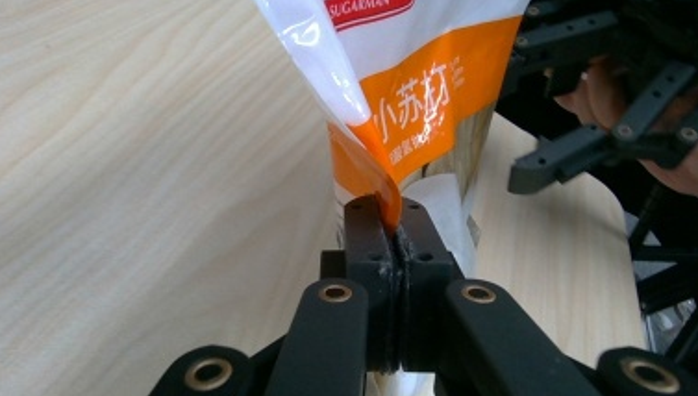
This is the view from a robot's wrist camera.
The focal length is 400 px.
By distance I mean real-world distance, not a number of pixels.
[request] Measure the straight-line distance from point (80,239) to point (545,389).
[reply] 16.8 cm.
[request] Depth to point (545,389), please.
[reply] 5.0 cm.
[request] How far is point (313,150) away from point (310,321)?
[reply] 18.0 cm.
[request] depth of point (584,10)
[reply] 21.2 cm.
[request] depth of point (80,195)
[reply] 16.6 cm.
